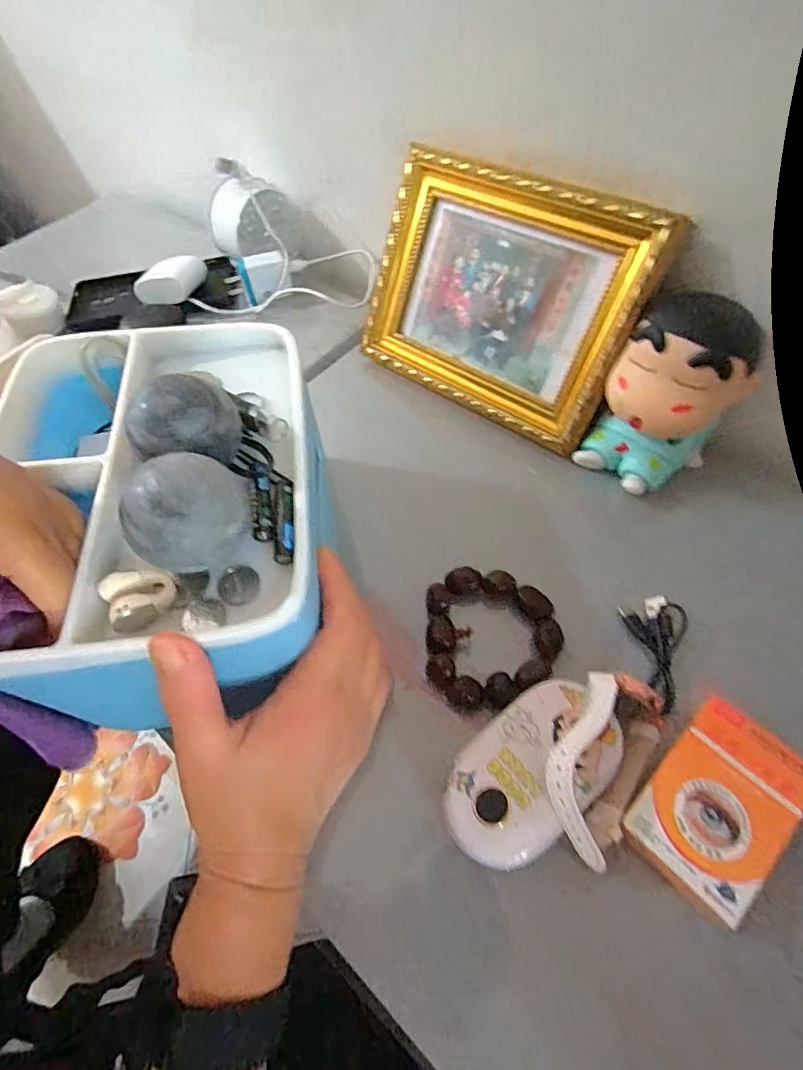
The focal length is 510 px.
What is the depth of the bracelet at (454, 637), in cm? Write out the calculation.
Endpoints: (493, 570), (493, 714)
Real size ≈ 8.6 cm
Size in the image = 714 - 570 = 144 px
Distance from the camera = focal length × real size / size in the image = 510 × 8.6 / 144 = 30.5 cm
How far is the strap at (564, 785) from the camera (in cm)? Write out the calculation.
Endpoints: (596, 671), (585, 864)
Real size ≈ 9.1 cm
Size in the image = √((596 - 585)² + (864 - 671)²) = 193 px
Distance from the camera = focal length × real size / size in the image = 510 × 9.1 / 193 = 24.0 cm
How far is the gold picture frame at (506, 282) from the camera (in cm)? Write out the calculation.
Endpoints: (402, 167), (686, 245)
Real size ≈ 21.7 cm
Size in the image = √((686 - 402)² + (245 - 167)²) = 295 px
Distance from the camera = focal length × real size / size in the image = 510 × 21.7 / 295 = 37.5 cm
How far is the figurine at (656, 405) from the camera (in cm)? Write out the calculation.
Endpoints: (735, 300), (625, 490)
Real size ≈ 14.4 cm
Size in the image = √((735 - 625)² + (490 - 300)²) = 220 px
Distance from the camera = focal length × real size / size in the image = 510 × 14.4 / 220 = 33.4 cm
